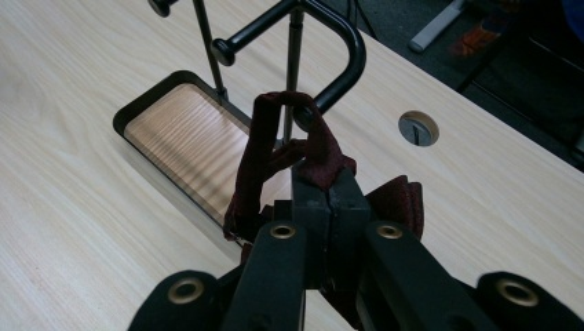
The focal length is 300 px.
Operator: For this image, determine the depth of the tray seen at [130, 115].
Robot: roughly 31.1 centimeters
